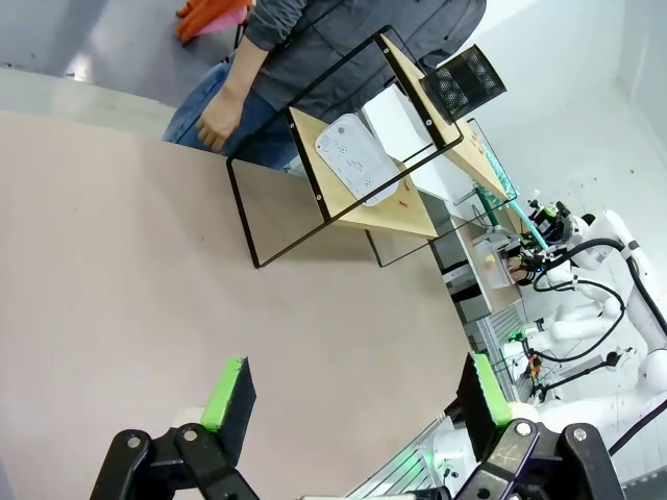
Depth comparison of the shelf at (390, 214) and the surface at (538, 311): the farther is the surface at (538, 311).
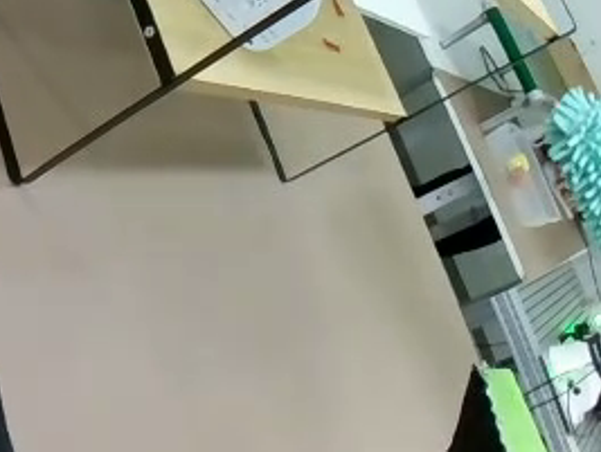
Depth comparison of the surface at (455, 338) and the shelf at (329, 73): the farther is the surface at (455, 338).
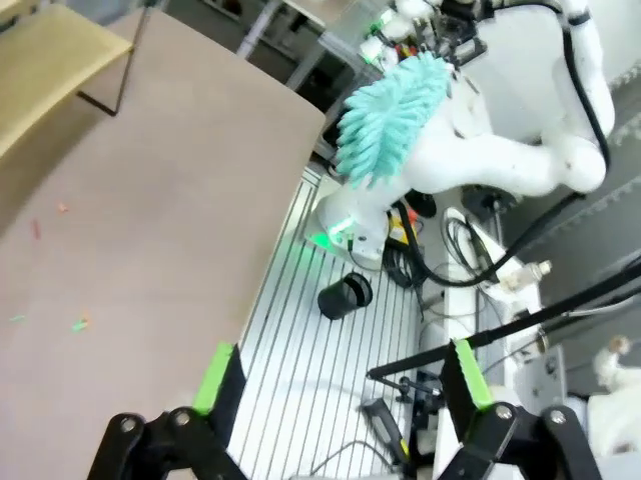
Depth comparison of the surface at (308, 350) and the surface at (504, 367): the farther is the surface at (504, 367).
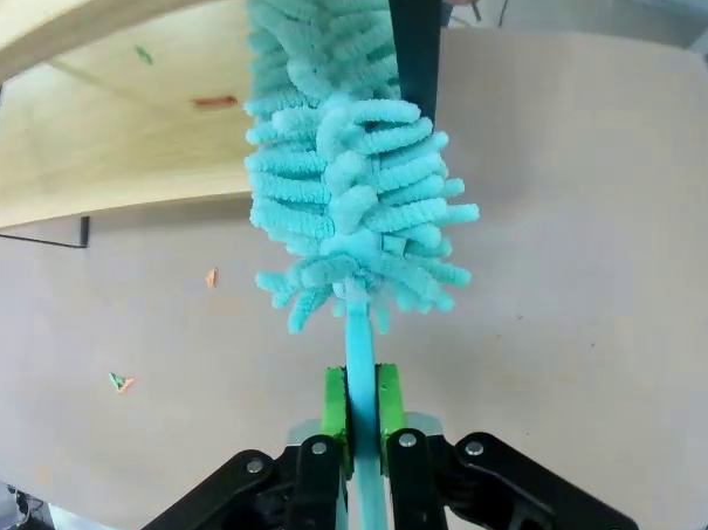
Depth comparison of the duster at (346, 213) and the surface at (501, 48): the farther is the surface at (501, 48).
